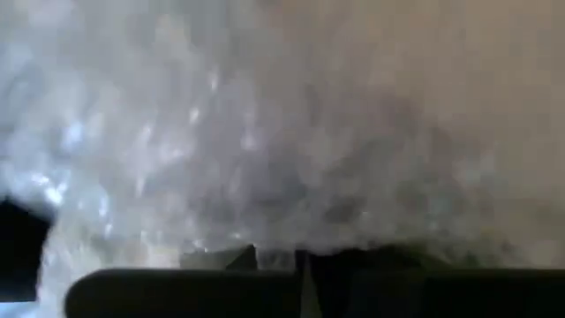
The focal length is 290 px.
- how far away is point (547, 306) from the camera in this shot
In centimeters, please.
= 3.5
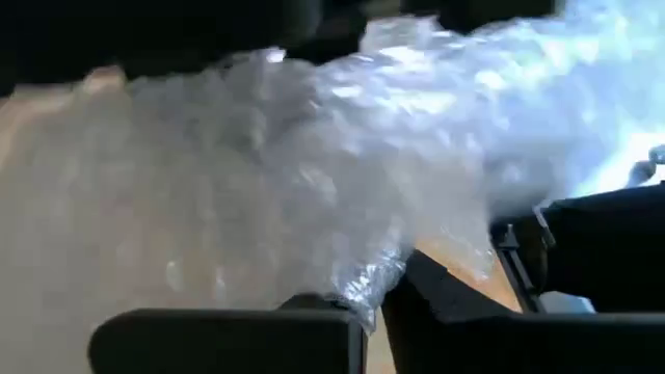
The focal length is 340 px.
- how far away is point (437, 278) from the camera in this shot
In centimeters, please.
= 7.3
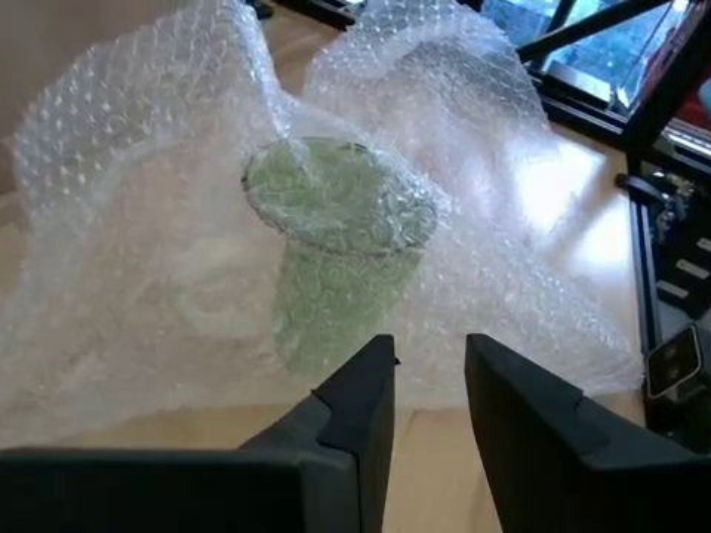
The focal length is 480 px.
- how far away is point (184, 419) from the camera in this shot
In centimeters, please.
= 23.7
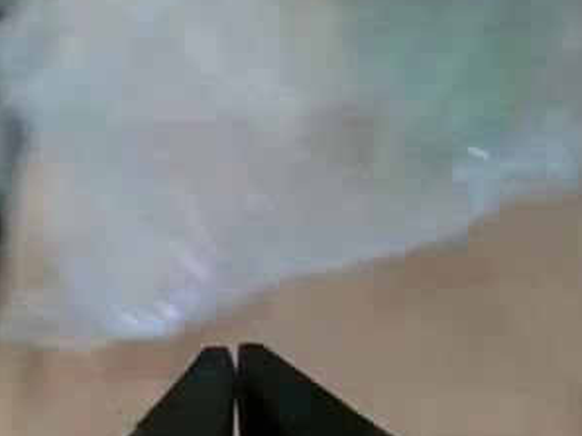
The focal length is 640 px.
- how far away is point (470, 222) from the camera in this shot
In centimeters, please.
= 27.7
